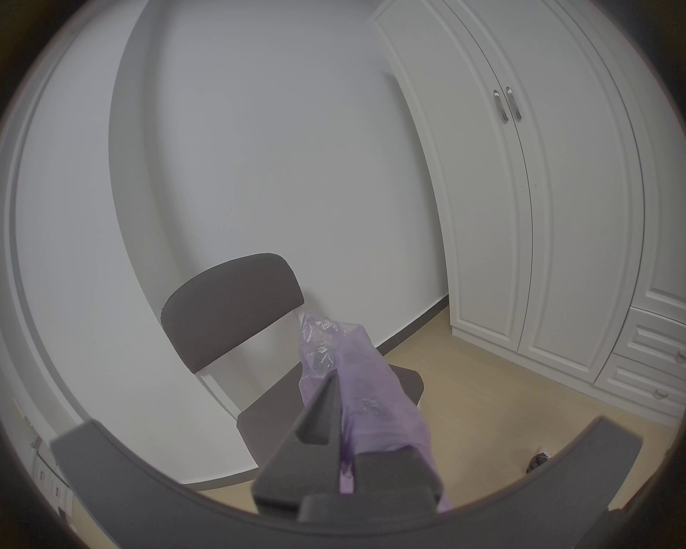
Could you check which is nearer to the camera, point <408, 241> or point <485, 168>?
point <485, 168>
How much distance lies between point <485, 168> and point <505, 279>, point to point in millimeters? Just the number.
430
Find the distance between point <417, 277> and point <393, 155>. I need it in millimeters. Just the number.
700
Would you say point <461, 256> or point <256, 171> is farther from the camera?
point <461, 256>
Tell me the distance from the camera to point <505, 279>. I need it in millimeters. Just the number.
586
I want to know how far point <408, 241> is from point <461, 256>. I need it in millimeters. Just the number.
312
